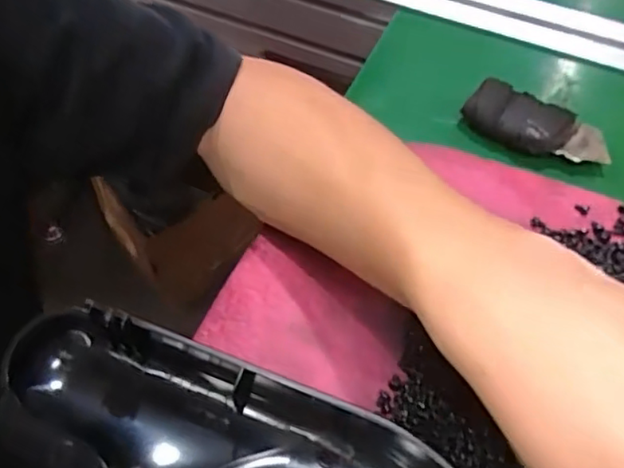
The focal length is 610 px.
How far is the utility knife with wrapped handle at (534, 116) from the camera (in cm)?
32.2
